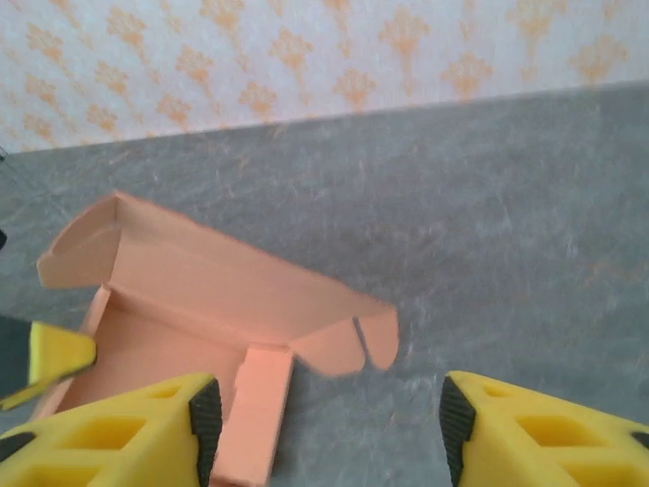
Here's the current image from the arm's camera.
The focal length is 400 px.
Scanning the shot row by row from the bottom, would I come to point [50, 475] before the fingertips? yes
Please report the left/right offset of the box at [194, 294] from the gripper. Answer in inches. 3.8 in to the left
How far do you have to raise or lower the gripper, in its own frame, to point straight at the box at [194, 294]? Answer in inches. 3.3 in down
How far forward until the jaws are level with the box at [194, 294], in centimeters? 16.7 cm
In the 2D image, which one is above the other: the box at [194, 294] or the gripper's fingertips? the box at [194, 294]
